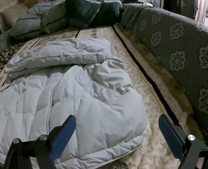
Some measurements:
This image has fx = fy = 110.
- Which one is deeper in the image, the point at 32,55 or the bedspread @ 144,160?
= point at 32,55
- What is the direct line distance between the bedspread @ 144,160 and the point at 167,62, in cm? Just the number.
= 34.2
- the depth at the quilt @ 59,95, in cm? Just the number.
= 22.0
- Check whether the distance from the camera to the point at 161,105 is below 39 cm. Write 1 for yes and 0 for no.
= 1
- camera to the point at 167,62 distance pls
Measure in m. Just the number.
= 0.356
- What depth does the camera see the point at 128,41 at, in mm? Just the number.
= 586
